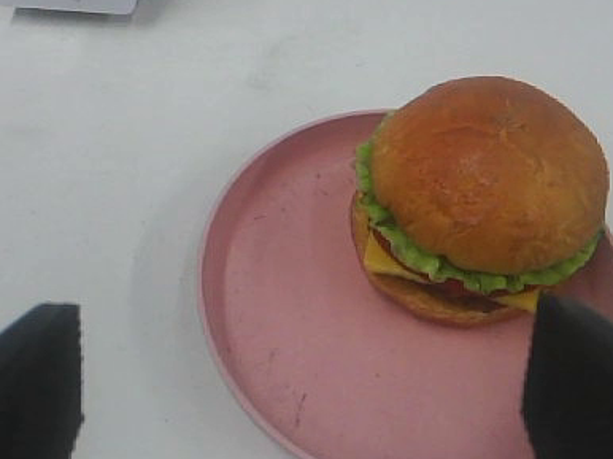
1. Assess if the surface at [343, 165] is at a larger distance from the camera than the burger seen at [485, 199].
yep
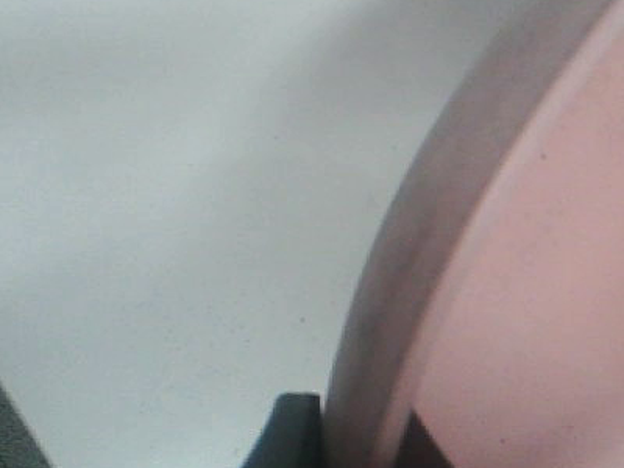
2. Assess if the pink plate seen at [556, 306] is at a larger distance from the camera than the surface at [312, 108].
nope
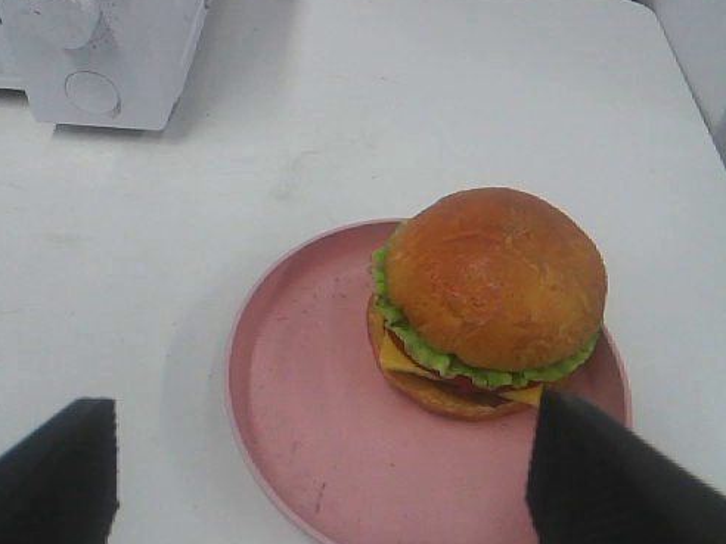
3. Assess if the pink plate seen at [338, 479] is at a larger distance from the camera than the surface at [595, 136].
nope
